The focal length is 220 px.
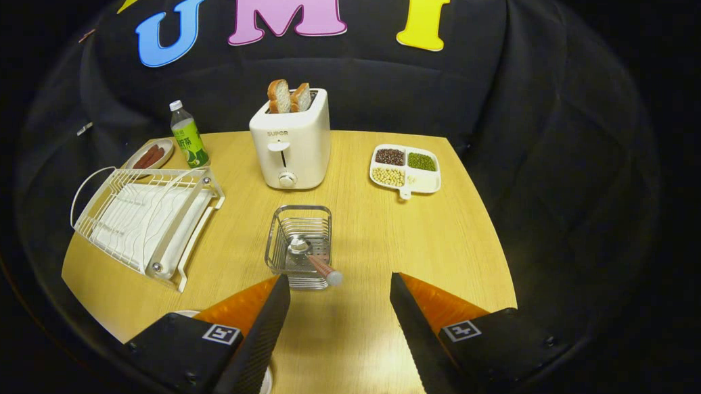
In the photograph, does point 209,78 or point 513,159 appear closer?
point 209,78

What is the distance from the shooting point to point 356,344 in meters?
0.225

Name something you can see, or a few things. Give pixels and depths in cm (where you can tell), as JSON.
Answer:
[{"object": "wooden table", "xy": [371, 344], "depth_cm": 22.5}, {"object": "small wire basket", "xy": [303, 211]}, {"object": "white toaster", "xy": [291, 141], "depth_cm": 33.7}, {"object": "white plate", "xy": [266, 384]}, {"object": "green-labelled bottle", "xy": [188, 136], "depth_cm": 38.7}, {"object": "white dish rack", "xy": [107, 190]}]

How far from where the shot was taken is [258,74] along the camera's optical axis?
1.702 ft

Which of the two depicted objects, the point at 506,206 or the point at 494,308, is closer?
the point at 494,308

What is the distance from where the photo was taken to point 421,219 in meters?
0.377

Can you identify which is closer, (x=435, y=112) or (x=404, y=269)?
(x=404, y=269)

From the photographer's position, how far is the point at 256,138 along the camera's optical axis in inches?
13.30

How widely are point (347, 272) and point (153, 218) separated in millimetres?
424

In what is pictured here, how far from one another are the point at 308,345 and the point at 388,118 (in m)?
0.728

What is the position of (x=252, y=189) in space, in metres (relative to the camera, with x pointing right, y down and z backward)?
(-0.203, -0.017, -0.429)

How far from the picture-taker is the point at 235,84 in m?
0.531

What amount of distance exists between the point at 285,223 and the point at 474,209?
348 mm

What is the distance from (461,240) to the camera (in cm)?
34.1

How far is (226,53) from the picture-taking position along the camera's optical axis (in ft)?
1.437

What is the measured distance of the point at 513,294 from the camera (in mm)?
251

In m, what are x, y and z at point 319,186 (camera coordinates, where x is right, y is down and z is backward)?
(-0.061, -0.025, -0.439)

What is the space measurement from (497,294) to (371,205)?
0.291m
